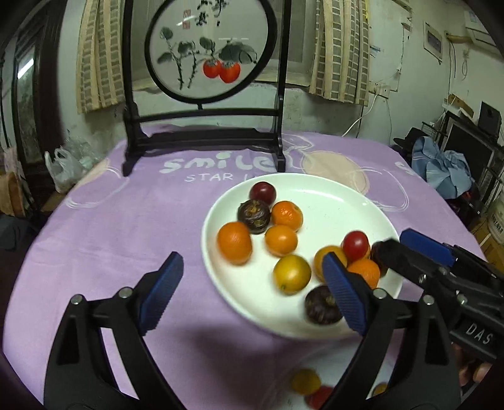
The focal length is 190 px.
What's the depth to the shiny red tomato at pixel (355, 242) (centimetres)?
About 17.1 centimetres.
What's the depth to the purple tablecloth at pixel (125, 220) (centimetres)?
About 24.9 centimetres.
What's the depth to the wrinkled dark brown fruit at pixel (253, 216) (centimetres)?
About 24.0 centimetres.
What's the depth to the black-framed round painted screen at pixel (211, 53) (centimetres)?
About 29.3 centimetres.
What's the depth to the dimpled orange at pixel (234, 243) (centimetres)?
About 19.0 centimetres.
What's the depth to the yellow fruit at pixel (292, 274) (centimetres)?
About 16.6 centimetres.
